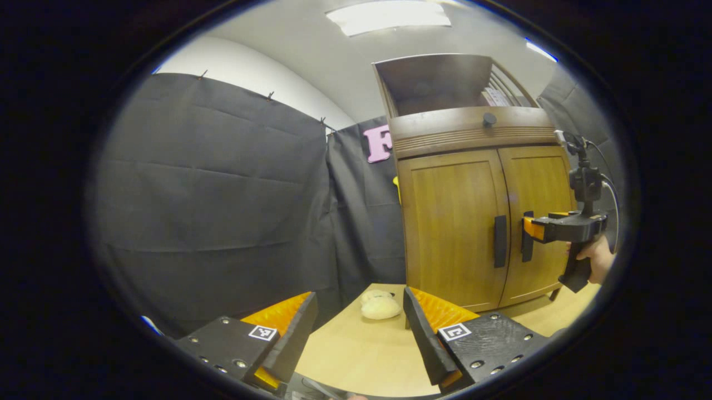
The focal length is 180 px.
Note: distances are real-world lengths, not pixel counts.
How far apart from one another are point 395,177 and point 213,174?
1197 mm

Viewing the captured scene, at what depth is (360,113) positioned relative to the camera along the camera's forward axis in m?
3.051

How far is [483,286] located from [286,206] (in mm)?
1125

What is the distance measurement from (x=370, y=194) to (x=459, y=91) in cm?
103.5

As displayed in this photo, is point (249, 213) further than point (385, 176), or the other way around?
point (385, 176)

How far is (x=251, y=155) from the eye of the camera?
94.3cm

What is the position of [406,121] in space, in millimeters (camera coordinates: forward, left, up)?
(489, -161, 288)

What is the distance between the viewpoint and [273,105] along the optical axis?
1.160 meters

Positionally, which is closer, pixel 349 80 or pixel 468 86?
pixel 468 86

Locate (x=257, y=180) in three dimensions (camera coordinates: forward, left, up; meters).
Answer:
(0.955, 0.590, 0.147)

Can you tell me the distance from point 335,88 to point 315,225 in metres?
2.721

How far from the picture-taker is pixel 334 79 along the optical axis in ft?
7.420

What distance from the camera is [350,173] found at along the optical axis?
1474mm

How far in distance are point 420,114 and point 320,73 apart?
2774 millimetres

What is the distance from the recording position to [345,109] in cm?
299.9

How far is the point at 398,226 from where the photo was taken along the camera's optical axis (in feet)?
4.007

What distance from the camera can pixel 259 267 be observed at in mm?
832

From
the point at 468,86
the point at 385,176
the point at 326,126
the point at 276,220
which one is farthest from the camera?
the point at 326,126

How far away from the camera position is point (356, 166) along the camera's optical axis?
4.792 feet

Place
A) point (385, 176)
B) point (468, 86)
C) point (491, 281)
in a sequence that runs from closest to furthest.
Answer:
point (491, 281) < point (468, 86) < point (385, 176)

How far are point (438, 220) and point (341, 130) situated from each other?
1529 millimetres

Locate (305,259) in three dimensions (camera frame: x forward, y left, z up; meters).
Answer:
(1.090, 0.329, -0.427)

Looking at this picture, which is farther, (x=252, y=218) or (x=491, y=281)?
(x=252, y=218)
